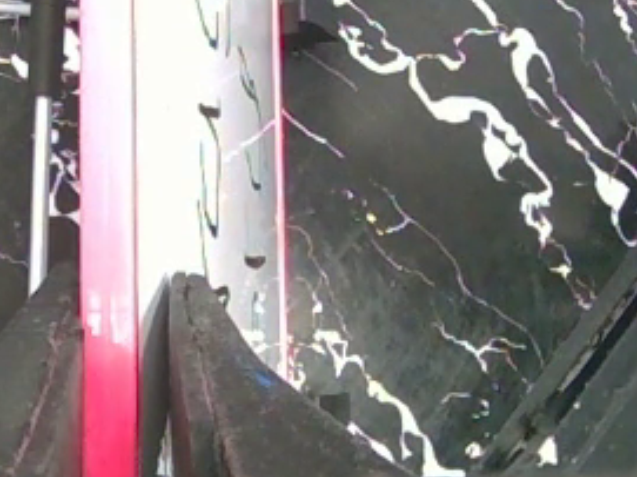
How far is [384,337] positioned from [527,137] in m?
0.114

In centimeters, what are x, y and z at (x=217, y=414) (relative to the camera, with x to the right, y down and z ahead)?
(-0.9, 1.6, 9.1)

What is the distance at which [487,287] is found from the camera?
45.2 centimetres

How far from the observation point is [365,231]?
16.84 inches

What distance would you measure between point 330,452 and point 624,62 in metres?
0.445

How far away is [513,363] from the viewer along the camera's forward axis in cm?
45.6

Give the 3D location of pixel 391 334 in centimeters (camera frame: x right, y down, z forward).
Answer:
(2.7, 3.9, 43.0)

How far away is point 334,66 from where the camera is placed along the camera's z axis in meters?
0.427

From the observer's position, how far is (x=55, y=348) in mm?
106

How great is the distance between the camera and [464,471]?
1.442 ft

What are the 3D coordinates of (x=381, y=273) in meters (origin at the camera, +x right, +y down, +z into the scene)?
(0.024, 0.014, 0.430)

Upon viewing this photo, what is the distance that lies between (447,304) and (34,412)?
364mm

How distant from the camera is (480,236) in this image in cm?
45.3

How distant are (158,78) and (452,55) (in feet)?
1.117

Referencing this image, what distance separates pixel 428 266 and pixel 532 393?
2.86 inches

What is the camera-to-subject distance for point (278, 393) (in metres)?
0.098

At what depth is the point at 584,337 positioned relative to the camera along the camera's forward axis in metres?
0.474
